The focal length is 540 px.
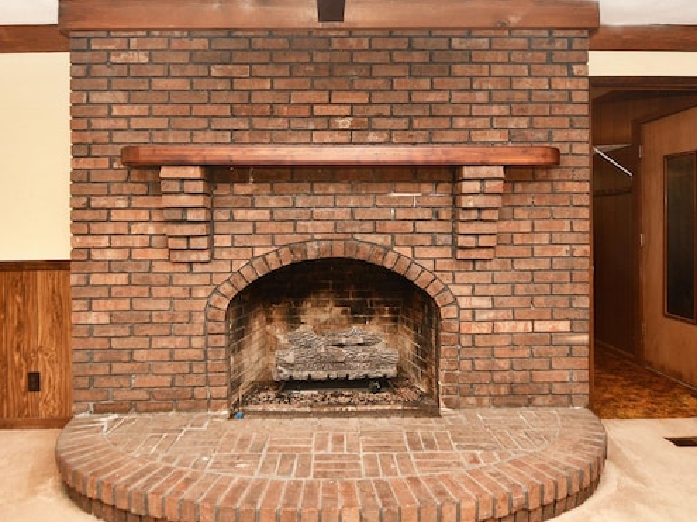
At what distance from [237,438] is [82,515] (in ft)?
2.33

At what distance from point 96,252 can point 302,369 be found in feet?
4.43

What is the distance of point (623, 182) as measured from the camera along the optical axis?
16.7ft

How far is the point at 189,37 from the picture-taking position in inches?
112

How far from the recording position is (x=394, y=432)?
2620mm

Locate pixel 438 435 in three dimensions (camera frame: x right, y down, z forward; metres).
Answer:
(0.43, 0.84, 2.57)

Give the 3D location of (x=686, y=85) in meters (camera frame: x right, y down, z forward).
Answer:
(2.03, -1.05, 3.27)

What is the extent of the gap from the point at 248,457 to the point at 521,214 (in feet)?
6.13

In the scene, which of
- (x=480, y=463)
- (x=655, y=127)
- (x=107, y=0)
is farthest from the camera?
(x=655, y=127)

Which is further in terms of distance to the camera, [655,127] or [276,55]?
[655,127]

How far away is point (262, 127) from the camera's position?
9.27ft

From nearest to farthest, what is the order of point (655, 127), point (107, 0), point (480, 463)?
point (480, 463) < point (107, 0) < point (655, 127)

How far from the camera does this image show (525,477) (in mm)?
2175

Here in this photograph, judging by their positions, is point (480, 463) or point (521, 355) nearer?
point (480, 463)

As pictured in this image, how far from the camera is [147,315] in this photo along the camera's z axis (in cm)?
287

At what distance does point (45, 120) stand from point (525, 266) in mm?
2860

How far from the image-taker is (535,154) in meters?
2.72

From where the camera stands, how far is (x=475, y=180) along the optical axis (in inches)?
108

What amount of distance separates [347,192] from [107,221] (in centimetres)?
129

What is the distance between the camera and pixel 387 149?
266 cm

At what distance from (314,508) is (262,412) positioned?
3.39 ft

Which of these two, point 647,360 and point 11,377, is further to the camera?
point 647,360

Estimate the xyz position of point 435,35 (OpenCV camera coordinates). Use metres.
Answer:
(0.46, -1.19, 2.88)
